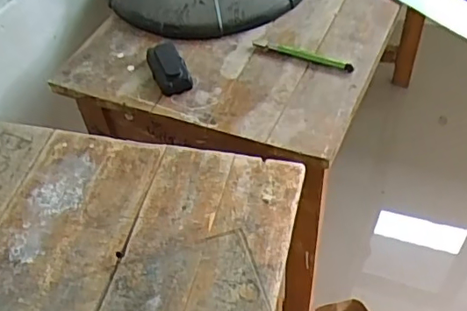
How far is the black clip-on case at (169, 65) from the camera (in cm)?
86.1
